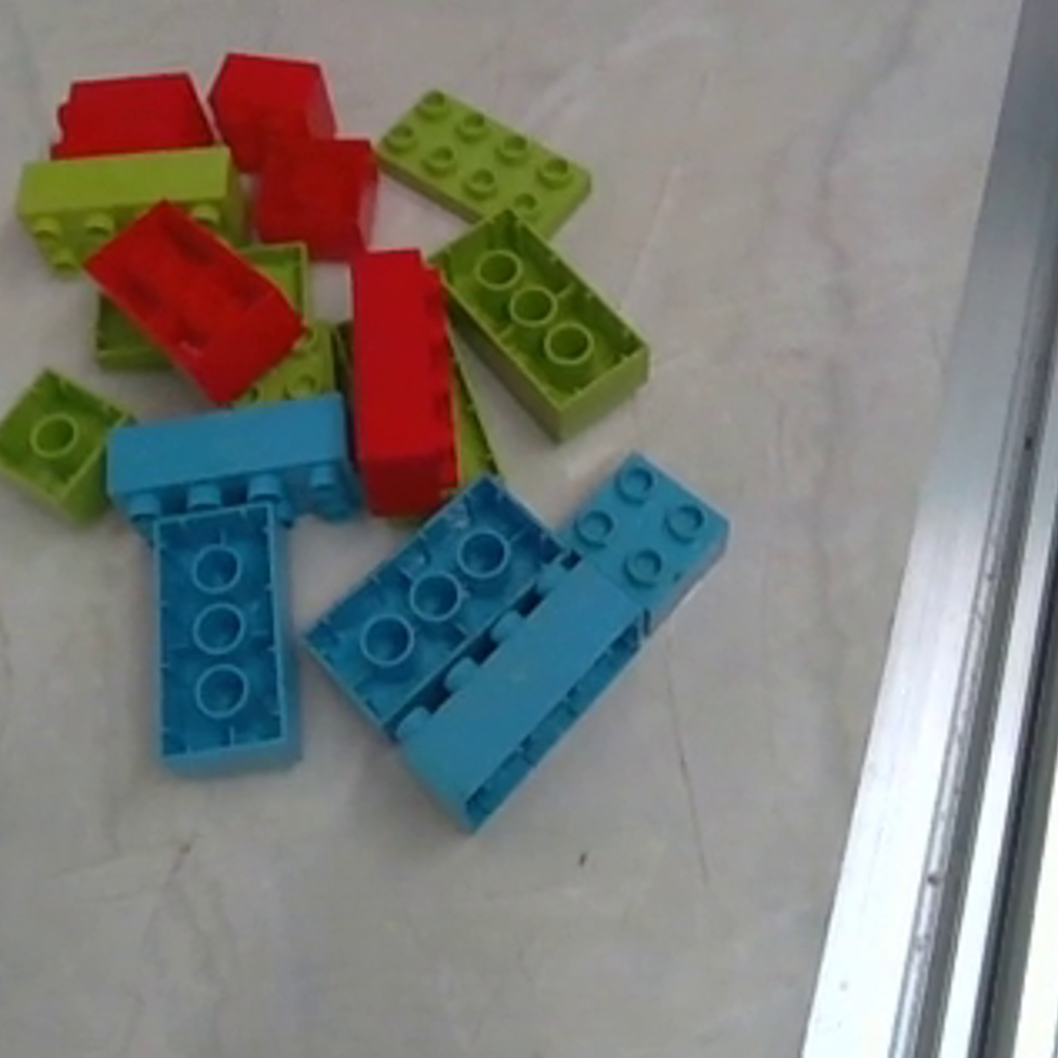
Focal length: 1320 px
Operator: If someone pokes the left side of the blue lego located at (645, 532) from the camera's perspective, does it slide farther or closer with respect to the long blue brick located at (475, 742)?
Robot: Farther.
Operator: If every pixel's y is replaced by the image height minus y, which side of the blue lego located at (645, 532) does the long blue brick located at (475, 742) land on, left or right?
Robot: Left.
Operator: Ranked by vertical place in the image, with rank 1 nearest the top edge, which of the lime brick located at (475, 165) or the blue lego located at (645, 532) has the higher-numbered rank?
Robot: The blue lego.
